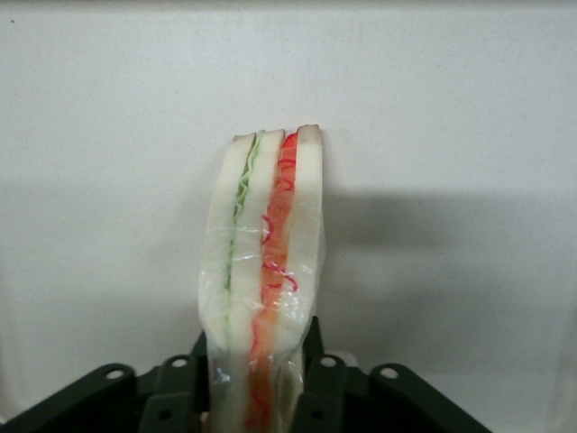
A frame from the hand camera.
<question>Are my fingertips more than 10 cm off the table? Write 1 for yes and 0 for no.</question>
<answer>0</answer>
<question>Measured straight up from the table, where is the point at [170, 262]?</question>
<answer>0 cm</answer>
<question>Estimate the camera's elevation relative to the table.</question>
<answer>19 cm</answer>
